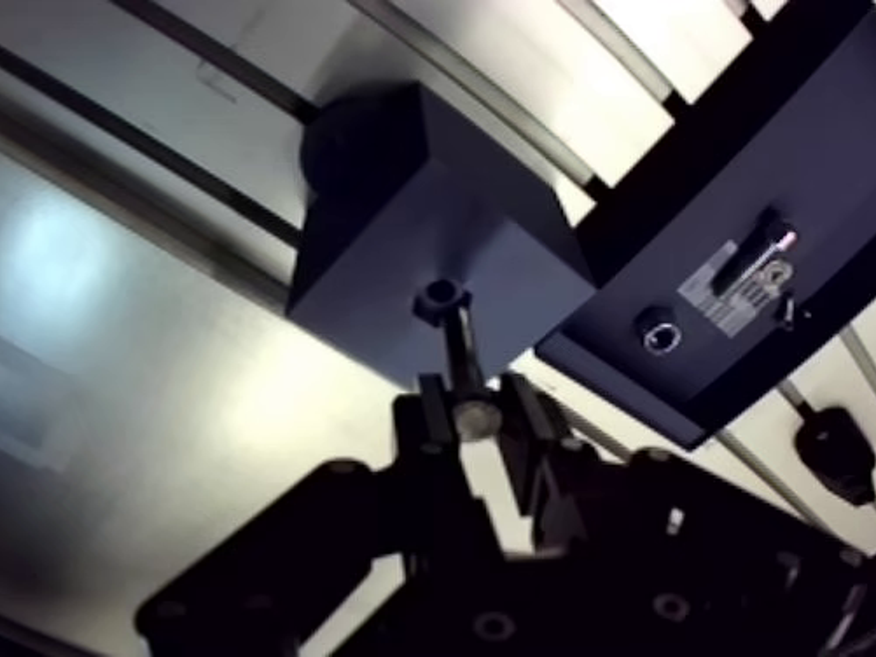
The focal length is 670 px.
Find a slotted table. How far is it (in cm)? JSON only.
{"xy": [263, 135], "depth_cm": 25.4}
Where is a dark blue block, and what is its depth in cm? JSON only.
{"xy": [383, 210], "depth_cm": 19.6}
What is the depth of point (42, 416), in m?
0.348
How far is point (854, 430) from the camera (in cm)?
34.3
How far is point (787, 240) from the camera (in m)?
0.247
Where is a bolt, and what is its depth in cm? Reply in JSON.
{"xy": [451, 346], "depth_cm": 18.7}
